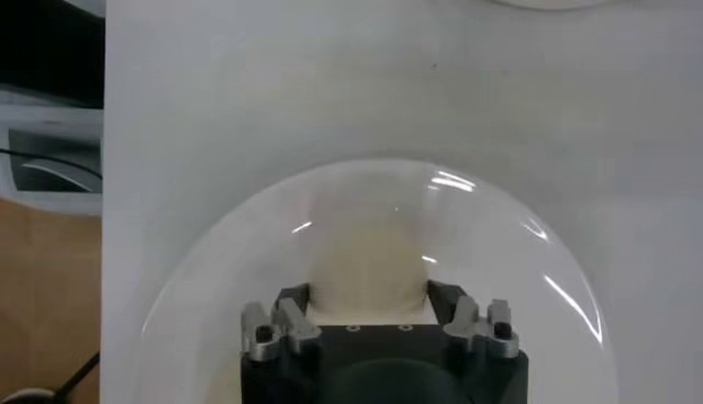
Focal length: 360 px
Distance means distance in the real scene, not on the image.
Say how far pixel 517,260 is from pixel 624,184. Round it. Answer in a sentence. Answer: The segment joining pixel 517,260 and pixel 624,184 has a length of 10cm.
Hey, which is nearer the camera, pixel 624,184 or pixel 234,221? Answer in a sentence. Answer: Looking at pixel 624,184 and pixel 234,221, the camera sits closer to pixel 234,221.
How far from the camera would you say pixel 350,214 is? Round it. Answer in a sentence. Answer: The camera is separated from pixel 350,214 by 24cm.
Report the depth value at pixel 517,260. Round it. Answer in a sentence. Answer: Pixel 517,260 lies at roughly 25cm from the camera.
